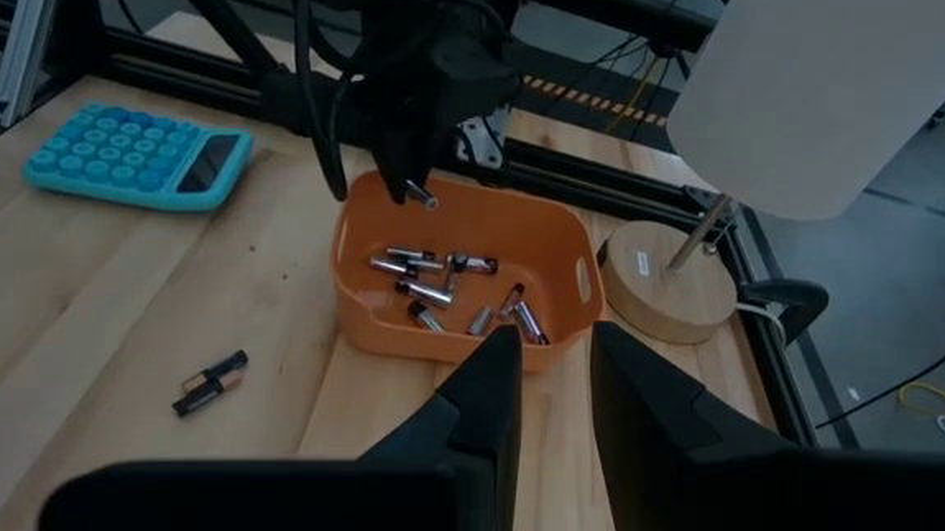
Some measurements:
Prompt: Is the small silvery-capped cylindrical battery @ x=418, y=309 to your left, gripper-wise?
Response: Yes

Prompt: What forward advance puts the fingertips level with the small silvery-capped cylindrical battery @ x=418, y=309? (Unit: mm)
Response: 297 millimetres

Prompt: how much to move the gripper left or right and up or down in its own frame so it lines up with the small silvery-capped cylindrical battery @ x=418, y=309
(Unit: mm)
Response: Left by 70 millimetres and down by 141 millimetres

